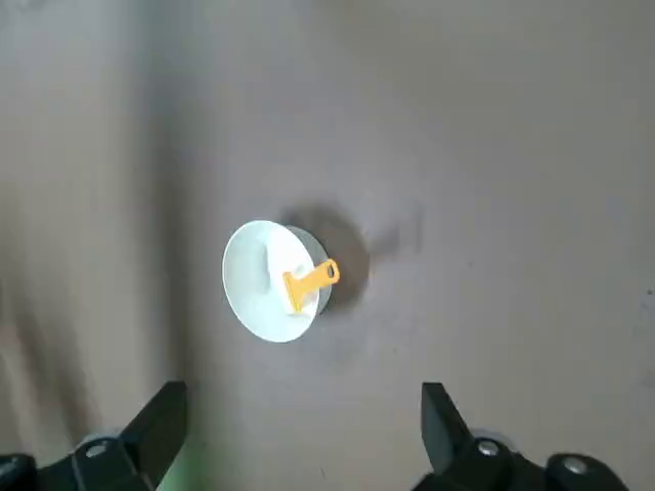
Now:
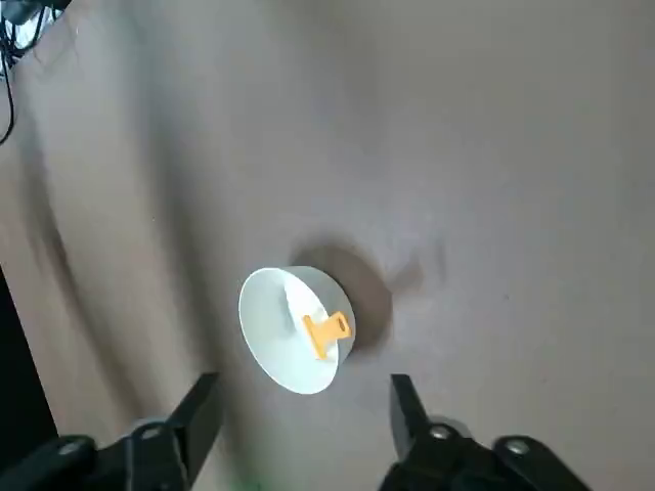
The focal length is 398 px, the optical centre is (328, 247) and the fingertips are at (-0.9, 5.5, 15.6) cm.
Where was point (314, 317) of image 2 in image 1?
[296, 273]
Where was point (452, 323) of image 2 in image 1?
[421, 286]
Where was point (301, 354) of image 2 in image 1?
[274, 310]
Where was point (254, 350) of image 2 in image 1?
[232, 300]
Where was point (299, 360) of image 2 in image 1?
[272, 315]
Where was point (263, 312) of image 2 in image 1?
[245, 268]
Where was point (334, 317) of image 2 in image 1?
[323, 265]
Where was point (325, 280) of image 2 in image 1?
[310, 239]
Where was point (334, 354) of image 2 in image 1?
[309, 308]
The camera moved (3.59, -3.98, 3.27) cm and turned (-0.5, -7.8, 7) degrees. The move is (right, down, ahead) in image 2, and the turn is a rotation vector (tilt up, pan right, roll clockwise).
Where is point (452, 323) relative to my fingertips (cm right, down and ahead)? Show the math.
In image 1: (421, 286)
Lens distortion: small
With the camera's turn undone = (421, 286) rotated by (0.5, 7.8, -7) degrees = (484, 269)
Shift in y = 269 - 323 = -54 px
Pixels from centre = 269 - 247 = 22 px
Depth = (focal length · move down - pixels from centre · move ahead) / shift = (398 · (-3.98) - 22 · 3.27) / (-54) = (-1584.04 - 71.94) / (-54) = -1655.98 / (-54) = 30.7 cm
Right of the camera = (x - centre x) · depth / focal length = (452 - 328) · 30.7 / 398 = 9.6 cm
Down from the camera = (y - centre y) · depth / focal length = (323 - 247) · 30.7 / 398 = 5.9 cm
Offset = (right, down, depth) - fingertips = (9.6, 5.9, 30.7) - (-0.9, 5.5, 15.6) = (10.5, 0.4, 15.1) cm
Would closing now pinch that exact spot? no
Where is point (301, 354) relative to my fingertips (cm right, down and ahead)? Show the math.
In image 1: (274, 310)
Lens distortion: small
With the camera's turn undone = (274, 310) rotated by (0.5, 7.8, -7) degrees = (336, 309)
Shift in y = 309 - 354 = -45 px
Pixels from centre = 309 - 247 = 62 px
Depth = (focal length · move down - pixels from centre · move ahead) / shift = (398 · (-3.98) - 62 · 3.27) / (-45) = (-1584.04 - 202.74) / (-45) = -1786.78 / (-45) = 39.7 cm
Right of the camera = (x - centre x) · depth / focal length = (301 - 328) · 39.7 / 398 = -2.7 cm
Down from the camera = (y - centre y) · depth / focal length = (354 - 247) · 39.7 / 398 = 10.7 cm
Offset = (right, down, depth) - fingertips = (-2.7, 10.7, 39.7) - (-0.9, 5.5, 15.6) = (-1.8, 5.2, 24.1) cm
Would closing now pinch that exact spot? no
